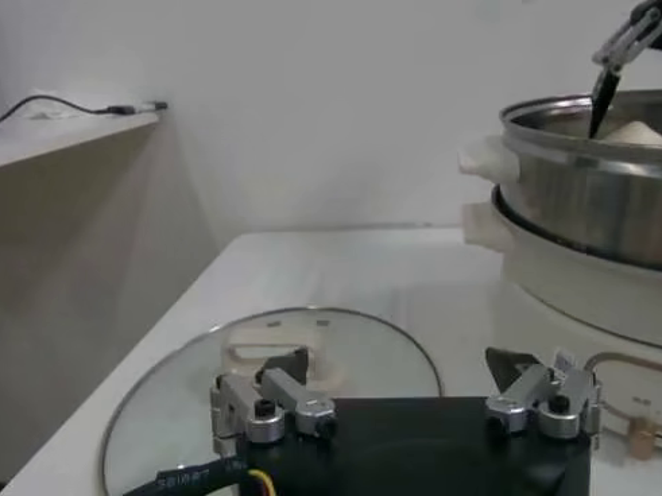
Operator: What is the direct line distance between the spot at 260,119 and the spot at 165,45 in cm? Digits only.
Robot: 16.7
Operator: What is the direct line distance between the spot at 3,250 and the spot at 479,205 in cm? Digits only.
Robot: 84.2
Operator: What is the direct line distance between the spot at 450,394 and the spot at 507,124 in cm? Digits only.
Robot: 22.9
